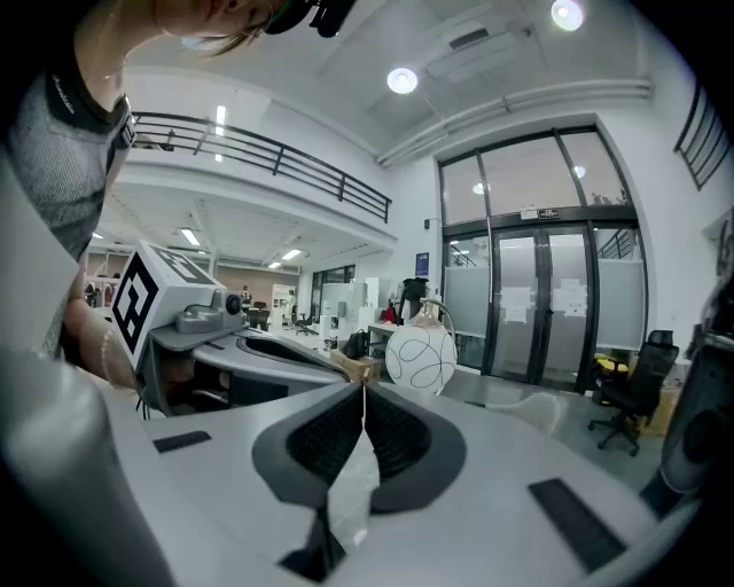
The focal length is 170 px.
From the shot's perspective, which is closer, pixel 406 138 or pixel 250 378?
pixel 250 378

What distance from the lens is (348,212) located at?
2.827 m

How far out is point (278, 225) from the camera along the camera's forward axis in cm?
313.5

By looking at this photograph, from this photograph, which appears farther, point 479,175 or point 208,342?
point 479,175

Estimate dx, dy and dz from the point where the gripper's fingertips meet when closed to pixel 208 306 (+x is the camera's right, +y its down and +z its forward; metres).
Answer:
(-0.116, -0.046, 0.001)

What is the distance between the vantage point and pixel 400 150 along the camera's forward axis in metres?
3.182

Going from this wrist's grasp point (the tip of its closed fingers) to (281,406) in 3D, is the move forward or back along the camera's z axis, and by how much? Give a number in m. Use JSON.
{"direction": "back", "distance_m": 0.043}

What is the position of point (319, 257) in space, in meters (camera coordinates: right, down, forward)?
(-1.443, -1.246, 5.192)

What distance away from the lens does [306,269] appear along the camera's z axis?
536.1cm

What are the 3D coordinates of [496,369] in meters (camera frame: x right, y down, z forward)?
(2.138, 1.188, 2.343)

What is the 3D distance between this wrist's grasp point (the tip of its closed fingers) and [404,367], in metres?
0.180

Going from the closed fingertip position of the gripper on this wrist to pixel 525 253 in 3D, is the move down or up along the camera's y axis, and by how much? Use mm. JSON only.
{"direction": "up", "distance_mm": 736}

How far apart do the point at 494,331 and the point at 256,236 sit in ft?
17.298

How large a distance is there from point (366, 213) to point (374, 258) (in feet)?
3.845

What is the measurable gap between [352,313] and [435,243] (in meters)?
2.291

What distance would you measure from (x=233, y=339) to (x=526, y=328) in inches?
127.27

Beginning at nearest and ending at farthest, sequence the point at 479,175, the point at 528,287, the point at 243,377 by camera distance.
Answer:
1. the point at 243,377
2. the point at 528,287
3. the point at 479,175

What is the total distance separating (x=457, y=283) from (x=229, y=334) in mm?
3375

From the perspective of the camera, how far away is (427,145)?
279.0cm

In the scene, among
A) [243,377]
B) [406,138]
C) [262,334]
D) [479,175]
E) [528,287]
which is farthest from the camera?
[406,138]

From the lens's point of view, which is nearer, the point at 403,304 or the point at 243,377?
the point at 243,377

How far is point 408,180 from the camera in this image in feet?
11.118

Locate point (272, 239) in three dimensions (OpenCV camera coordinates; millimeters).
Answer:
(-2274, -1426, 3802)

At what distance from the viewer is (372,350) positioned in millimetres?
2783

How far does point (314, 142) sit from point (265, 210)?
1801 millimetres

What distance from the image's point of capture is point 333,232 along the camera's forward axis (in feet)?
10.158

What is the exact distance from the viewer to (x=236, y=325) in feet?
0.428
